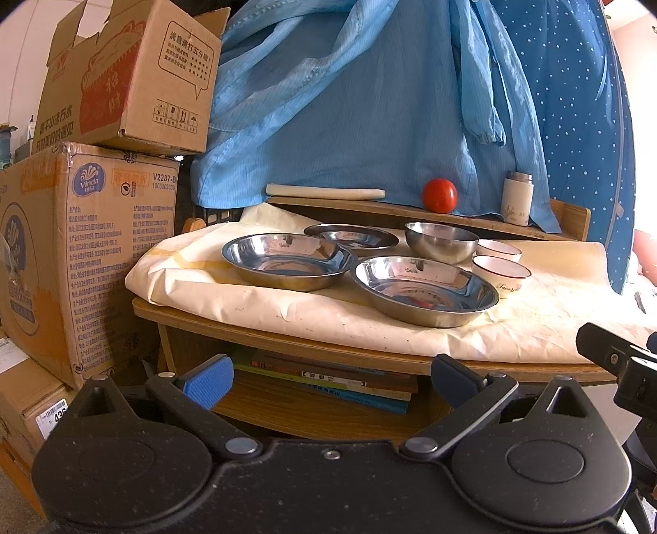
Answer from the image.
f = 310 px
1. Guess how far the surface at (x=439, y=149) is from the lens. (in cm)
It's about 54.8 cm away.
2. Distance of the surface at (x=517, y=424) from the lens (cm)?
That's 6.0 cm.
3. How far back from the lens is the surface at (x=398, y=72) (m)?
Estimated at 0.529 m.
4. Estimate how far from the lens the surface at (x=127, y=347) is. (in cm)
Approximately 34.0 cm.
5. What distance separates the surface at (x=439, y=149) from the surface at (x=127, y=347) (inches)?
~25.1 in
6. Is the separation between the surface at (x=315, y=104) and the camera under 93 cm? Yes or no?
Yes.
